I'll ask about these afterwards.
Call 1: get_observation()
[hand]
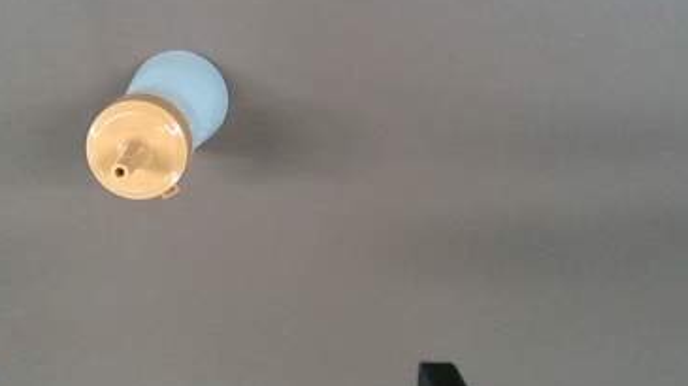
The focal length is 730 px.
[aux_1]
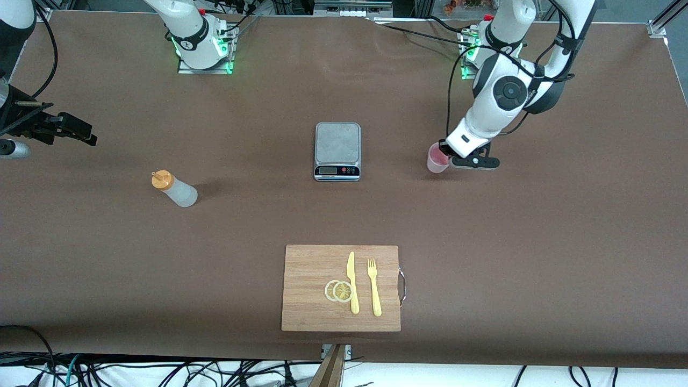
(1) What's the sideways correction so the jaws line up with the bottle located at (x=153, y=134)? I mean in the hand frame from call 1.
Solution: Compared with the fingertips, the bottle located at (x=153, y=134) sits off to the side by 4.0 centimeters to the left.
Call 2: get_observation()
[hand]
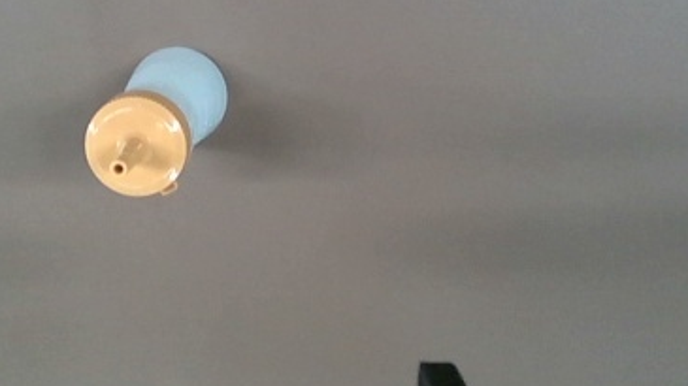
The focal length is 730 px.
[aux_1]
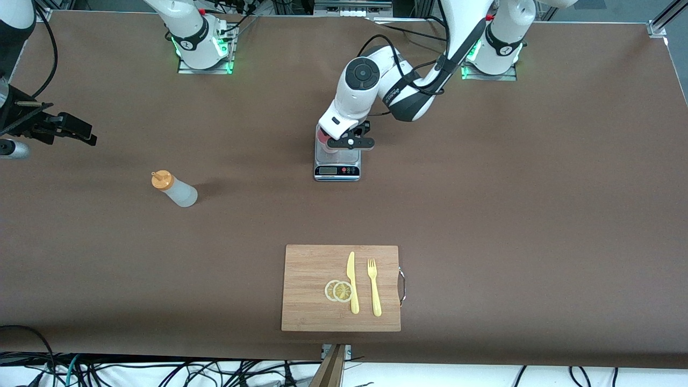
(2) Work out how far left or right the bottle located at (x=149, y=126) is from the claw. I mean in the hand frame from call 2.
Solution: The TCP must translate sideways to align with the bottle located at (x=149, y=126), by 4.2 centimeters to the left.
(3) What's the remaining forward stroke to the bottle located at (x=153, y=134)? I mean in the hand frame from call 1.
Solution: The approach-axis offset between the TCP and the bottle located at (x=153, y=134) is 21.2 centimeters.
